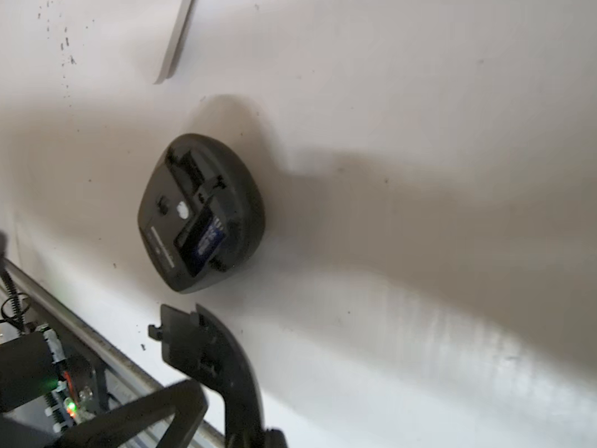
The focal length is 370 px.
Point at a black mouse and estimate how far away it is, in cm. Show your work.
Position in the image: (200, 214)
Edges: (166, 148), (229, 274)
Size in the image = √((229 − 166)² + (274 − 148)²) = 141 px
True size ≈ 5.9 cm
Depth = focal length × true size / size in the image = 370 × 5.9 / 141 = 15.5 cm
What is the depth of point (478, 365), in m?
0.119
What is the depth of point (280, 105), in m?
0.146
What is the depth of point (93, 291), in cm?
29.9
